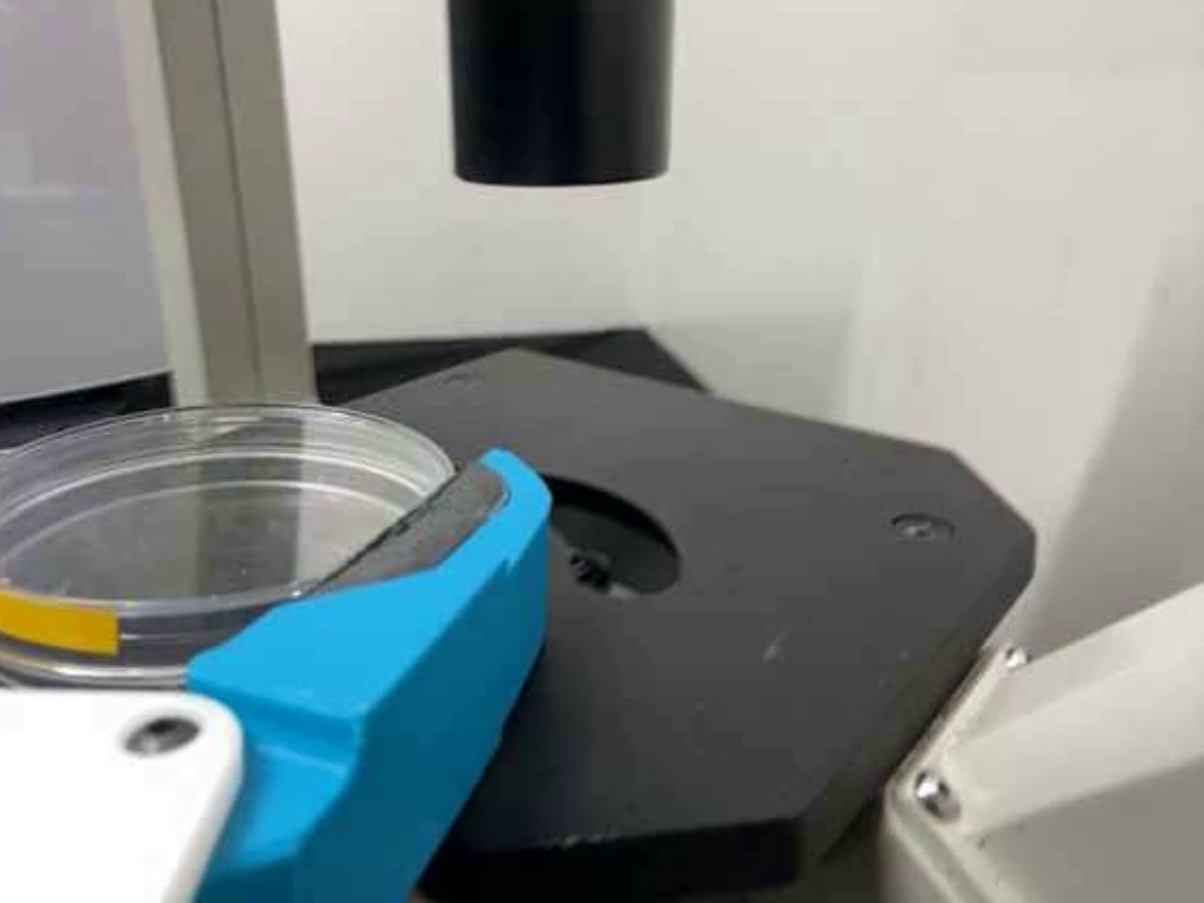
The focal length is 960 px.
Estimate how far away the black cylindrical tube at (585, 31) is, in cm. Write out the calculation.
Actual size ≈ 4.4 cm
Edge pixels: (452, 31), (670, 31)
Apparent size = 670 − 452 = 218 px
Depth = focal length × actual size / apparent size = 960 × 4.4 / 218 = 19.4 cm
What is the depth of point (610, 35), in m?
0.186
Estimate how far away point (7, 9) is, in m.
0.393
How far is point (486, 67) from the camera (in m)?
0.192
